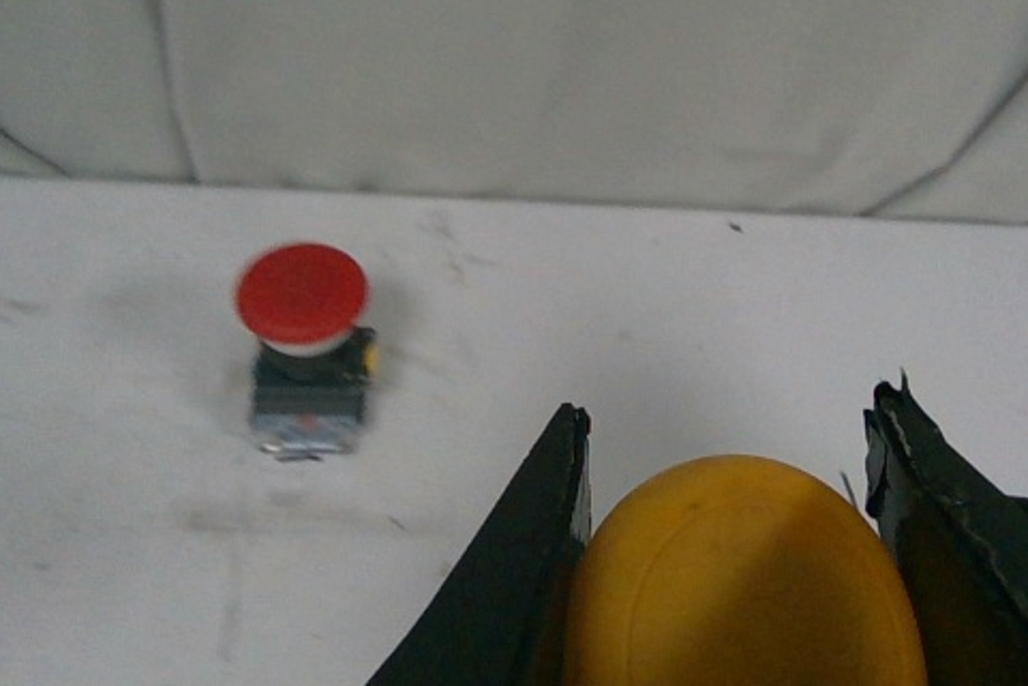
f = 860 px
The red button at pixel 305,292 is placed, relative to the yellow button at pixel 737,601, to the left in this shot.
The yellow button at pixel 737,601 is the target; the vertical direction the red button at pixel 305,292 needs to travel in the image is down.
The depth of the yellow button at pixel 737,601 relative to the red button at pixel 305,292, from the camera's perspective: closer.
